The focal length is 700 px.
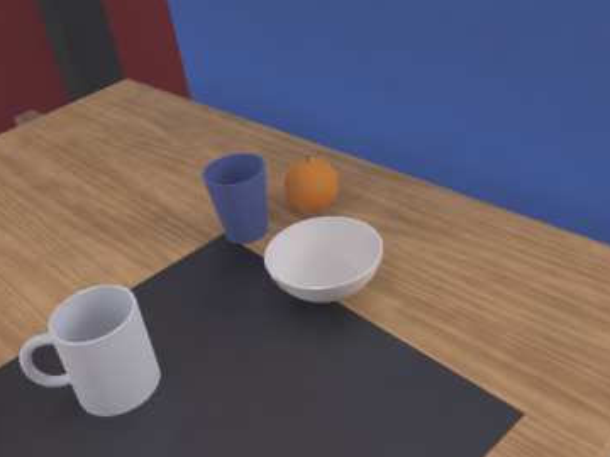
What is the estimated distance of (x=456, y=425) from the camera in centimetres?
58.3

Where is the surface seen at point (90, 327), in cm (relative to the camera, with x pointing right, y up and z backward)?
(-20.5, -9.4, -67.1)

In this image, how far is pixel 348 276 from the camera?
75.1 centimetres

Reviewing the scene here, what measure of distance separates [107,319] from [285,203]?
29.8 centimetres

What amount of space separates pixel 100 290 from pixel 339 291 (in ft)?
0.743

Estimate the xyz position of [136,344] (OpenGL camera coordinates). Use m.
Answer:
(-0.149, -0.102, -0.624)

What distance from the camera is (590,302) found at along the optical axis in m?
0.678

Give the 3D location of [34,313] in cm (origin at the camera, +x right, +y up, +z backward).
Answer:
(-30.0, -9.5, -77.8)

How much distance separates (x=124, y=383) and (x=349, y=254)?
0.276m

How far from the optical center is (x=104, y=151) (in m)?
1.091

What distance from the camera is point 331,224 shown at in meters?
0.779

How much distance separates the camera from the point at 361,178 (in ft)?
3.013

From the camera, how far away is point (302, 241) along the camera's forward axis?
0.779m

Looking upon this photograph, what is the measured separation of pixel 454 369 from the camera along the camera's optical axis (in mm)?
632

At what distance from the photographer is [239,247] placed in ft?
2.714
